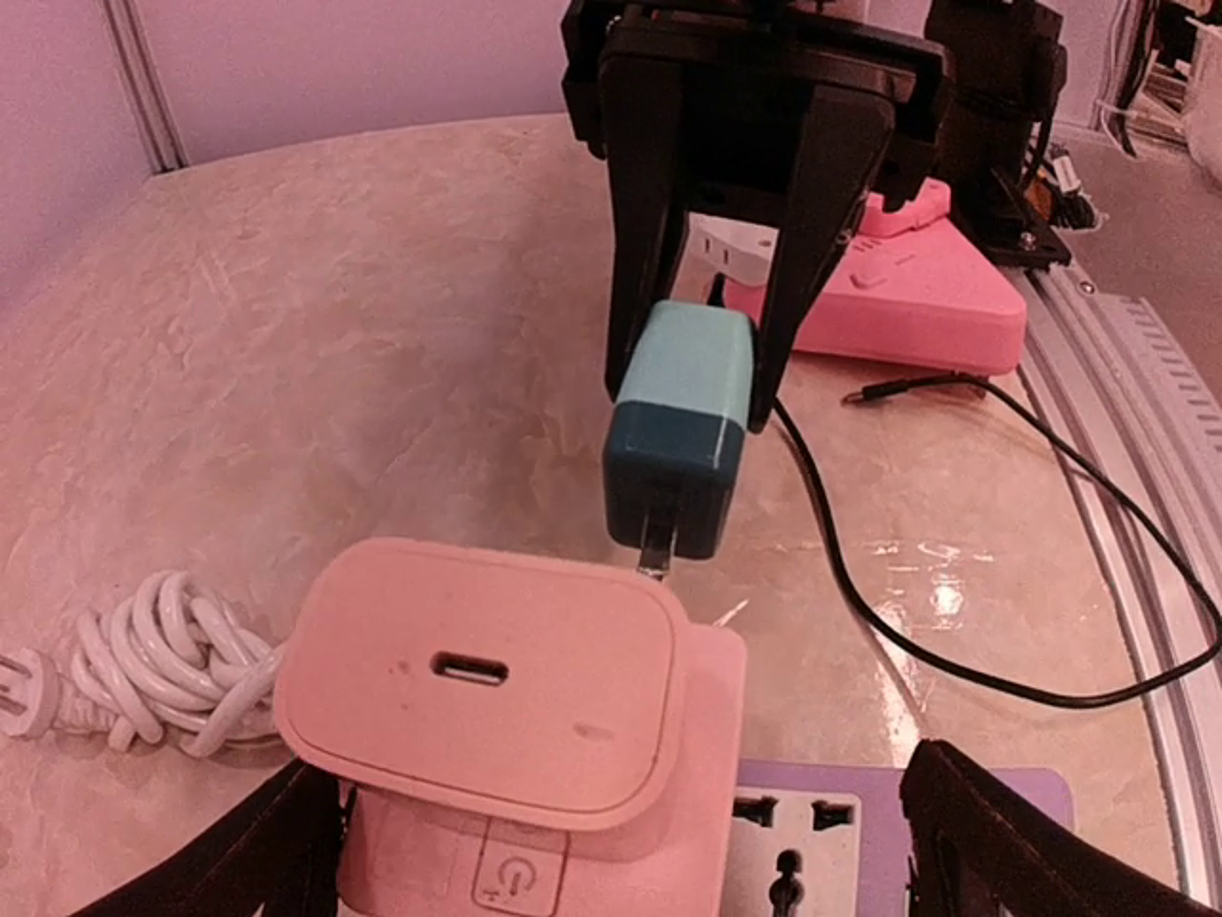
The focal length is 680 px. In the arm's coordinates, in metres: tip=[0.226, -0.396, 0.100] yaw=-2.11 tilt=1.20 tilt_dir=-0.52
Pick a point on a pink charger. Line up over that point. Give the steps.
Pink charger: pixel (527, 715)
Going straight down, the gripper lands at: (621, 793)
Error right in the picture ≈ -0.006 m
Error up in the picture ≈ -0.004 m
Picture right, in the arm's axes = (cos(yaw), sin(yaw)) = (cos(-2.11), sin(-2.11)) = (-0.513, -0.858)
Picture up, in the arm's axes = (-sin(yaw), cos(yaw)) = (0.858, -0.513)
Move = error right · picture right + error up · picture up = -0.006 · (-0.513, -0.858) + (-0.004) · (0.858, -0.513) = (0.000, 0.007) m
New position = tip + move = (0.226, -0.396) + (0.000, 0.007) = (0.226, -0.389) m
Length of the move = √(0.000² + 0.007²) = 0.007 m
Lined up to begin with (within 0.02 m)? 0.007 < 0.02, so yes
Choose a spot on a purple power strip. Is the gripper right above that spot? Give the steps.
Purple power strip: pixel (875, 784)
Going straight down, the gripper lands at: (621, 793)
Error right in the picture ≈ 0.059 m
Error up in the picture ≈ 0.012 m
Picture right, in the arm's axes = (cos(yaw), sin(yaw)) = (cos(-2.11), sin(-2.11)) = (-0.513, -0.858)
Picture up, in the arm's axes = (-sin(yaw), cos(yaw)) = (0.858, -0.513)
Move = error right · picture right + error up · picture up = 0.059 · (-0.513, -0.858) + 0.012 · (0.858, -0.513) = (-0.020, -0.057) m
New position = tip + move = (0.226, -0.396) + (-0.020, -0.057) = (0.206, -0.453) m
Length of the move = √((-0.020)² + (-0.057)²) = 0.060 m
Lined up (within 0.02 m)? 0.060 ≥ 0.02, so no
